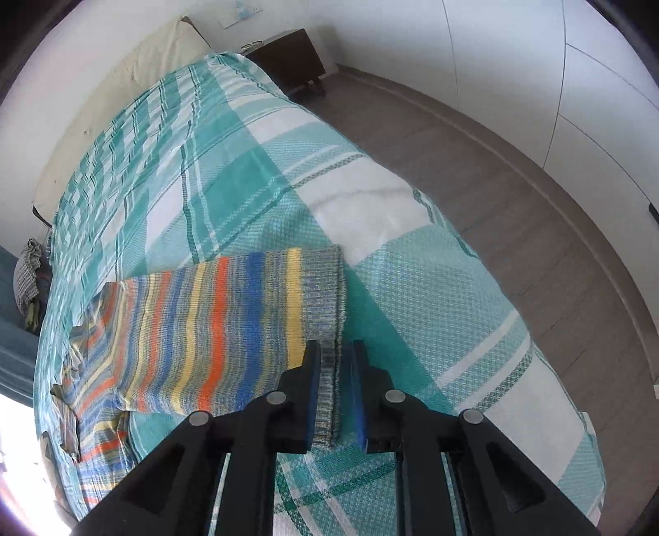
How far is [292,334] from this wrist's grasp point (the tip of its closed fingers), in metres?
0.024

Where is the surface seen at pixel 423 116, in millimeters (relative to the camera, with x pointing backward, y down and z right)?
(-906, -749, 409)

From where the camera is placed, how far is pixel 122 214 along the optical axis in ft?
1.108

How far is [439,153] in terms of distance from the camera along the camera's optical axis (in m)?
0.813

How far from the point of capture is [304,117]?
0.225 metres

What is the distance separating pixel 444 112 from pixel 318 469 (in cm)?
117.2

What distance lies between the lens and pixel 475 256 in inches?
5.03

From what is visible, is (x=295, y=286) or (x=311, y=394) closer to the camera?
(x=311, y=394)

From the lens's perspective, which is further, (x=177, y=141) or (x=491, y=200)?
(x=491, y=200)

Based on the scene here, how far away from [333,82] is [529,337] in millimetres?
1816

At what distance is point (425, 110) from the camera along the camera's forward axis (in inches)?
36.08

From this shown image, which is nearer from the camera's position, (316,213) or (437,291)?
(437,291)

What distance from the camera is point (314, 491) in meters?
0.095

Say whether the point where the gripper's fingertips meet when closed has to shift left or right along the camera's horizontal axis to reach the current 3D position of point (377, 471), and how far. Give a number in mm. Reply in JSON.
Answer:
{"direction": "right", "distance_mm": 20}

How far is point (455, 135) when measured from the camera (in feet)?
2.656

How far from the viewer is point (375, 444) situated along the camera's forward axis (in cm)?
6.4

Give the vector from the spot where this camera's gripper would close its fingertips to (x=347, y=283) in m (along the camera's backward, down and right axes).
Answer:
(-0.003, -0.036, 0.006)

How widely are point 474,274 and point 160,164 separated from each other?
48.8 cm

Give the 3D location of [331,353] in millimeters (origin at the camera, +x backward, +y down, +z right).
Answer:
(-119, 34, 0)

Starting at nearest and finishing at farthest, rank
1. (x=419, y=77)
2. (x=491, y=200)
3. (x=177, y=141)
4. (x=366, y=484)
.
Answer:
(x=366, y=484) < (x=177, y=141) < (x=491, y=200) < (x=419, y=77)

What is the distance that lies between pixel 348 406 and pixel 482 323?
0.075m

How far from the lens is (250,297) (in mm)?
145

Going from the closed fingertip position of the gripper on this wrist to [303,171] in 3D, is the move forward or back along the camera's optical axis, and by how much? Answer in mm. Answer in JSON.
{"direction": "forward", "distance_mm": 41}

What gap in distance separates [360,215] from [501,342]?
10.4cm

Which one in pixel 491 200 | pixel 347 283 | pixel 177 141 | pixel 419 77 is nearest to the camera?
pixel 347 283

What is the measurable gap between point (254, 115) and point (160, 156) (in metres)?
0.271

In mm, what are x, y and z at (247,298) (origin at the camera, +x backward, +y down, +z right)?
(-145, 9, -51)
